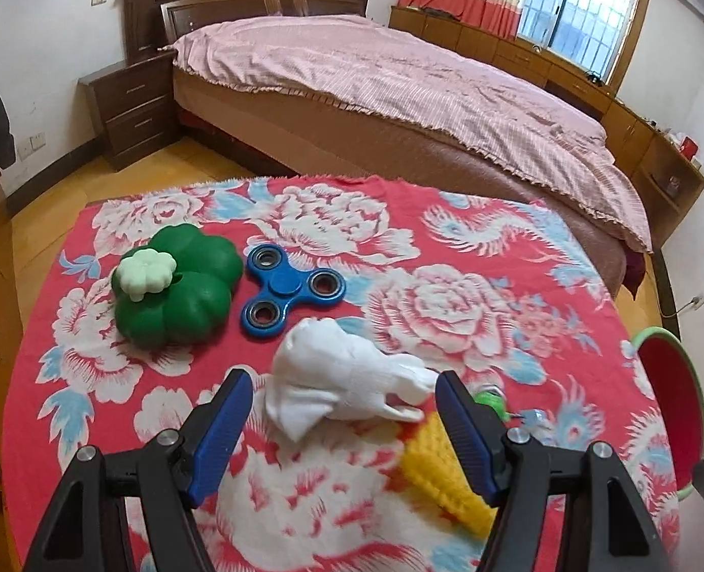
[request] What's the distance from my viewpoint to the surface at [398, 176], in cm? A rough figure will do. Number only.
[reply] 76
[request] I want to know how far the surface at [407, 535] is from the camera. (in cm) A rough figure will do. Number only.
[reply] 12
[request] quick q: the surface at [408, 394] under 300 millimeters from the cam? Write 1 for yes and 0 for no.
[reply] 1
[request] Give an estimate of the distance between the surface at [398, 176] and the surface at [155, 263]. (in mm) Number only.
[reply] 697
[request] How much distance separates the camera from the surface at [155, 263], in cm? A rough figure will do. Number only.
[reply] 16
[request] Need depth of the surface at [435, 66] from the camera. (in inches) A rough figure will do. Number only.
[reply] 45
